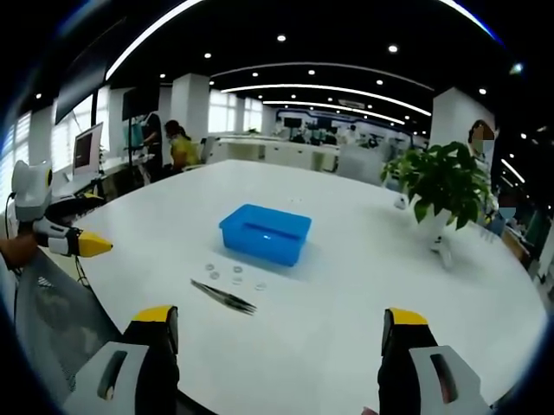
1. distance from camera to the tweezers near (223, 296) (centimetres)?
26
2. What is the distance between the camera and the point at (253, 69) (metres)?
3.19
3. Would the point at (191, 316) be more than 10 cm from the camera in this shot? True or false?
True.
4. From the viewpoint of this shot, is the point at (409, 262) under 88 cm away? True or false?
True.
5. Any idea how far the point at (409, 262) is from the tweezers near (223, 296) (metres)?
0.42
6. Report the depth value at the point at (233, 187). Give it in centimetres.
72
